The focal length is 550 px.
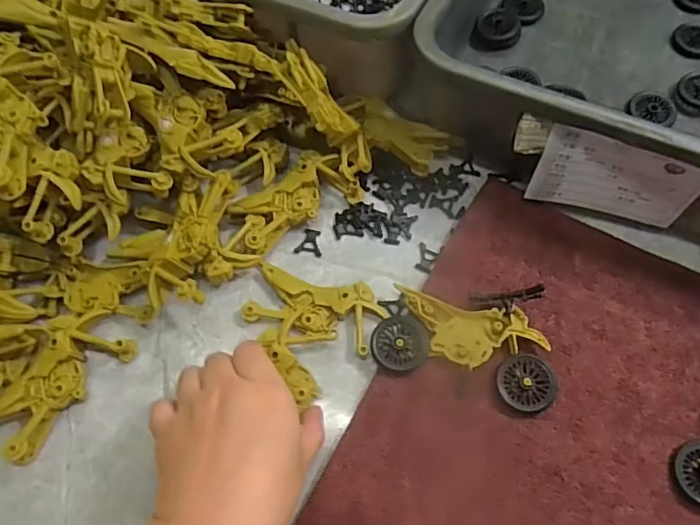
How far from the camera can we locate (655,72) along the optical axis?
471mm

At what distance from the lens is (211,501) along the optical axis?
0.251m

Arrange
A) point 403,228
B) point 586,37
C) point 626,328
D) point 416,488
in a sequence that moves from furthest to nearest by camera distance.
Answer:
1. point 586,37
2. point 403,228
3. point 626,328
4. point 416,488

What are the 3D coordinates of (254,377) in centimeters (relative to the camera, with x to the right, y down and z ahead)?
(-5.2, 6.3, 30.3)

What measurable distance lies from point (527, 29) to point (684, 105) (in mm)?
151

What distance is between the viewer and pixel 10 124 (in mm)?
339

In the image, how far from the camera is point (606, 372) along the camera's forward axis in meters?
0.355

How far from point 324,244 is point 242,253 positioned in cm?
6.0

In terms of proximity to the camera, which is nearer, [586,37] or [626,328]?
[626,328]

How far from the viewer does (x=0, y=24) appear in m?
0.410

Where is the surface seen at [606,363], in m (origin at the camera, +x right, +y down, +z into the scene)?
(0.171, 0.067, 0.357)

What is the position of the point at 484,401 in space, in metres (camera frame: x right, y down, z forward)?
(0.086, 0.089, 0.348)

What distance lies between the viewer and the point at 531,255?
1.280 feet

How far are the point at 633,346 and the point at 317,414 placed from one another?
0.708 feet

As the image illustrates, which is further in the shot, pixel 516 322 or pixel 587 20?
pixel 587 20

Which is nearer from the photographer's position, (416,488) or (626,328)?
(416,488)

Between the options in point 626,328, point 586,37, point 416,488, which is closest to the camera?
point 416,488

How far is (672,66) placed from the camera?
1.564ft

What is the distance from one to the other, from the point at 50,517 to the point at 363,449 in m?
0.194

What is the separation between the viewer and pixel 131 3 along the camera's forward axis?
0.409m

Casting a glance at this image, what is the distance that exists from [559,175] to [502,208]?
47mm

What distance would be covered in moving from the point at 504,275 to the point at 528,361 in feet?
0.208

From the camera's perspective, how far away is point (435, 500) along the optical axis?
329mm
